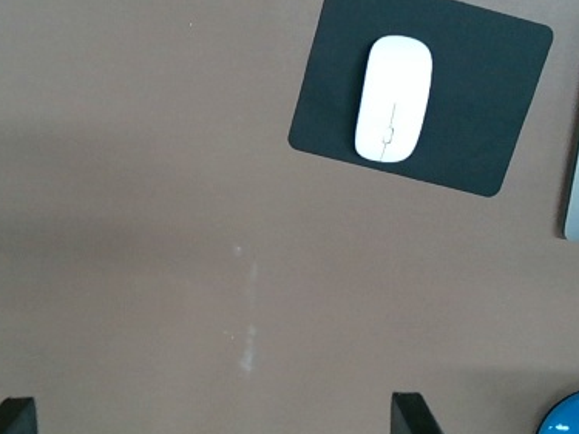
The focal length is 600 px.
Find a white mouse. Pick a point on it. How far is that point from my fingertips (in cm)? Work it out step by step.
Where the fingertips would meet: pixel (217, 405), depth ≈ 16.4 cm
White mouse: pixel (399, 65), depth ≈ 51.5 cm
Ahead = object depth − fingertip depth = 51.5 − 16.4 = 35.1 cm
Right of the fingertips ≈ 13.4 cm
Down from the fingertips ≈ -16.0 cm
Straight-line distance = √(ahead² + right² + down²) = √(35.1² + 13.4² + (-16.0)²) = 40.8 cm
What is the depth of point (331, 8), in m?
0.52
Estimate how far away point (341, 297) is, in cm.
59.0
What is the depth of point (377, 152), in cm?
53.7
